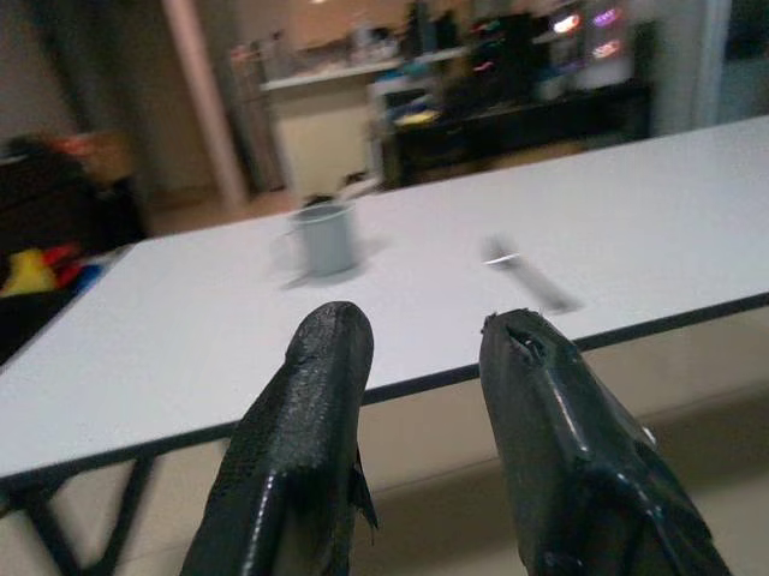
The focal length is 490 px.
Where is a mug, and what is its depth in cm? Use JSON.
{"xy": [321, 225], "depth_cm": 59.1}
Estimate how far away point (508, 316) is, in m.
0.090
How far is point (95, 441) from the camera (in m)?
0.377
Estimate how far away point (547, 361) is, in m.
0.073
